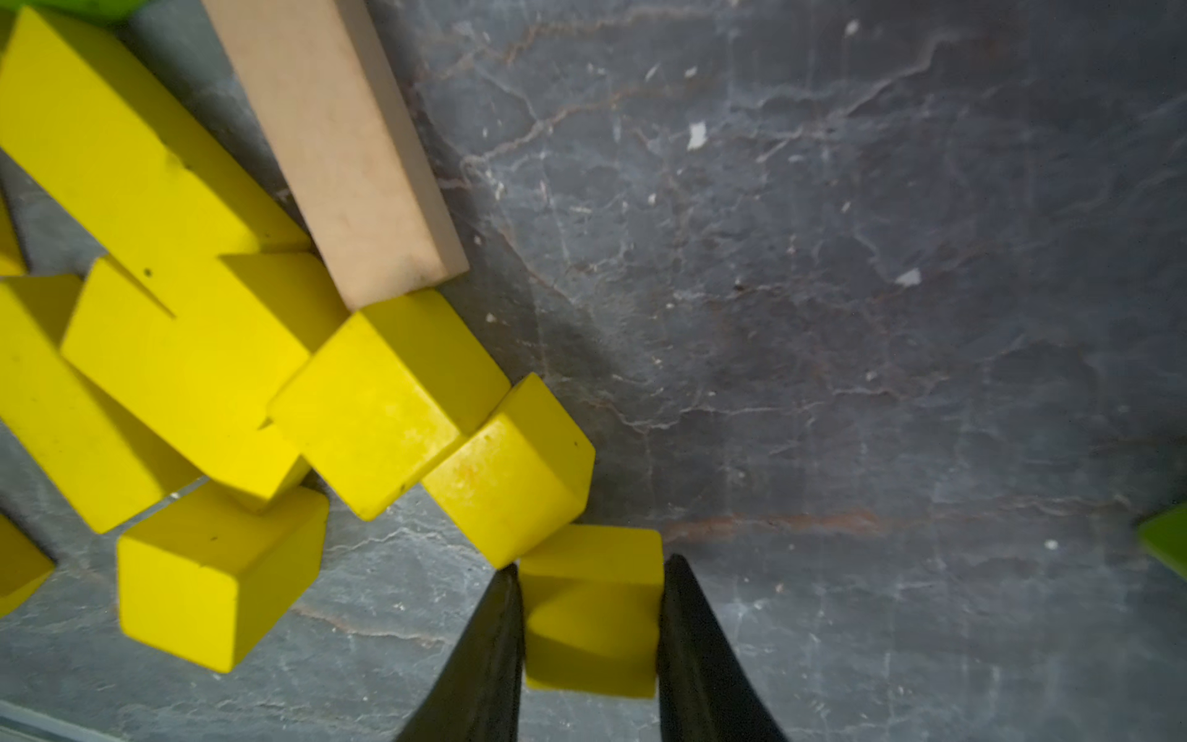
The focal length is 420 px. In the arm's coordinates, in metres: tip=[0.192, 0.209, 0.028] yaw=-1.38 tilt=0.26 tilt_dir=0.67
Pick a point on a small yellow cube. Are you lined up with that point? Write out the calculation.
Small yellow cube: at (591, 617)
Where the gripper would land: (586, 596)
Error right in the picture: about 0.003 m
Error up in the picture: about 0.004 m
Picture right, in the arm's axes = (cos(yaw), sin(yaw)) = (cos(-1.38), sin(-1.38)) = (0.190, -0.982)
Picture up, in the arm's axes = (-sin(yaw), cos(yaw)) = (0.982, 0.190)
Move = error right * picture right + error up * picture up = 0.003 * (0.190, -0.982) + 0.004 * (0.982, 0.190) = (0.004, -0.002) m
Goal = tip + move = (0.192, 0.209) + (0.004, -0.002) = (0.196, 0.207) m
Length of the move = sqrt(0.004^2 + (-0.002)^2) = 0.004 m
Lined up (within 0.02 m)? 0.004 < 0.02, so yes
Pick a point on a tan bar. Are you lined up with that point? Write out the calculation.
Tan bar: at (340, 141)
Where the gripper would land: (586, 596)
Error right in the picture: about -0.049 m
Error up in the picture: about 0.091 m
Picture right, in the arm's axes = (cos(yaw), sin(yaw)) = (cos(-1.38), sin(-1.38)) = (0.190, -0.982)
Picture up, in the arm's axes = (-sin(yaw), cos(yaw)) = (0.982, 0.190)
Move = error right * picture right + error up * picture up = -0.049 * (0.190, -0.982) + 0.091 * (0.982, 0.190) = (0.080, 0.065) m
Goal = tip + move = (0.192, 0.209) + (0.080, 0.065) = (0.272, 0.274) m
Length of the move = sqrt(0.080^2 + 0.065^2) = 0.103 m
Lined up (within 0.02 m)? 0.103 >= 0.02, so no
